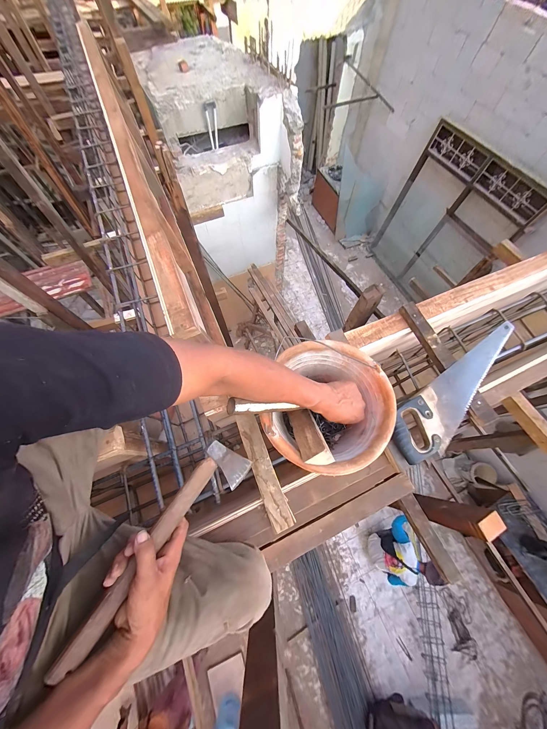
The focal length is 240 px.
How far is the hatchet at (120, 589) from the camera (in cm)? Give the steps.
Opposite edges: (224, 445), (51, 686)
True size ≈ 47.9 cm
Apparent size = sqrt((224 - 51)^2 + (686 - 445)^2) = 297 px
Depth = focal length * true size / apparent size = 240 * 47.9 / 297 = 38.7 cm
